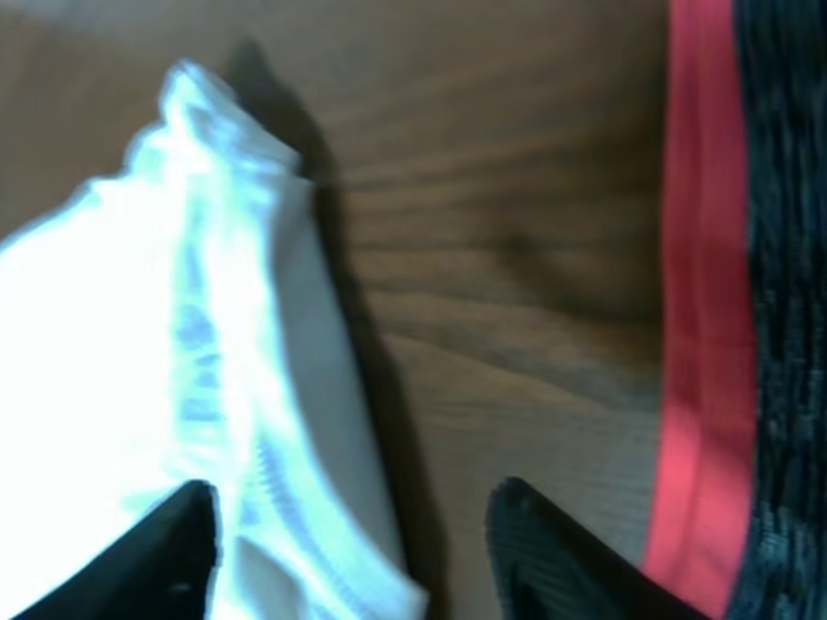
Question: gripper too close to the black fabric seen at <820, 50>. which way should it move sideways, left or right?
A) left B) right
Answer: A)

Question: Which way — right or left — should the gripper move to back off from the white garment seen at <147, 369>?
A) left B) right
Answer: B)

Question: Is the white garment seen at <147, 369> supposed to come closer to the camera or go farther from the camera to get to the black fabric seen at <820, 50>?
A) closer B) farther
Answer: A)

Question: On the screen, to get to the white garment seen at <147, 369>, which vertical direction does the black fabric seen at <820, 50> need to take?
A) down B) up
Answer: A)

